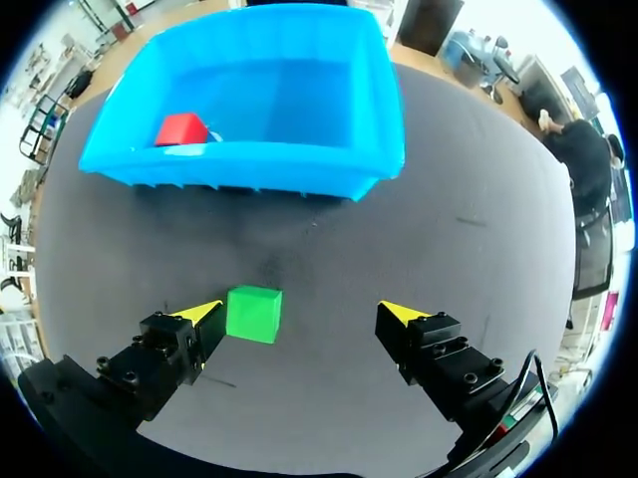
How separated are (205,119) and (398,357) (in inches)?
8.87

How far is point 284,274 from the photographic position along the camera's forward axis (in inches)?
5.76

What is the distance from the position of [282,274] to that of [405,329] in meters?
0.093

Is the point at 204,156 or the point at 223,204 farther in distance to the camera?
the point at 223,204

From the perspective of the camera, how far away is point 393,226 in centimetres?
14.9

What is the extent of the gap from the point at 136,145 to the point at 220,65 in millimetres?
126

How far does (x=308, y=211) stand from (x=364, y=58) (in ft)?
0.448

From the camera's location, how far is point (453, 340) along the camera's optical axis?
61 millimetres

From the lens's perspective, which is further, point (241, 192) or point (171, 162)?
point (241, 192)

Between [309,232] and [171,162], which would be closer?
[171,162]

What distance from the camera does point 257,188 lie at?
148 mm

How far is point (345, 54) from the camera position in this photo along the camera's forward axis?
151 millimetres

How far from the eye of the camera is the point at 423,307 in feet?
0.464

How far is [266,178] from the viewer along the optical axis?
12.3cm

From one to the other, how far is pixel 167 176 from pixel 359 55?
192 millimetres

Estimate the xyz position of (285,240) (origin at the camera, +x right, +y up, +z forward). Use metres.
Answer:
(-0.016, -0.006, 0.150)

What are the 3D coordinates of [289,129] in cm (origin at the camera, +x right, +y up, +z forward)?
(-1.5, 8.3, 15.7)

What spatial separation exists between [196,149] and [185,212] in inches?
3.48

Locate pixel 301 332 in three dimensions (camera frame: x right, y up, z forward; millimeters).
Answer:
(-4, -73, 141)

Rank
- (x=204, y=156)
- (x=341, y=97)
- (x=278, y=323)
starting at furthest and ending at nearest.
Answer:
(x=341, y=97), (x=278, y=323), (x=204, y=156)

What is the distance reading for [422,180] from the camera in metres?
0.153

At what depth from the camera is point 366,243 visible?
0.486ft

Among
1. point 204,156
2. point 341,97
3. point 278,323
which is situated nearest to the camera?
point 204,156
